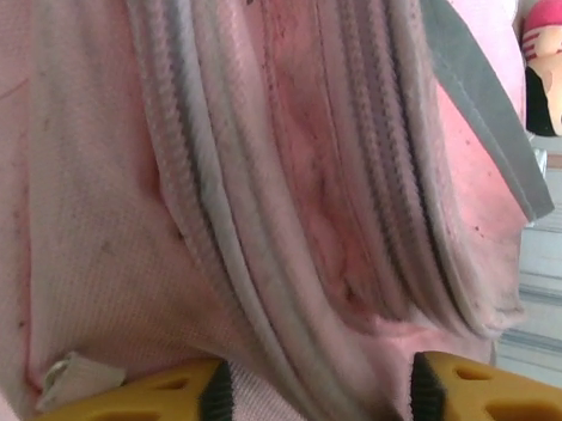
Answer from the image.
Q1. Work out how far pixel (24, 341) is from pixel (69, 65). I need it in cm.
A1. 4.3

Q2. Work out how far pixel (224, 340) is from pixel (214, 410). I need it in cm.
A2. 1.2

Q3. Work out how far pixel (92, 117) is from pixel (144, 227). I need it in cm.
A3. 1.7

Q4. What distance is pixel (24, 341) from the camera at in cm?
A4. 7.6

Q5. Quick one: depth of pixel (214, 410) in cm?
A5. 7.9

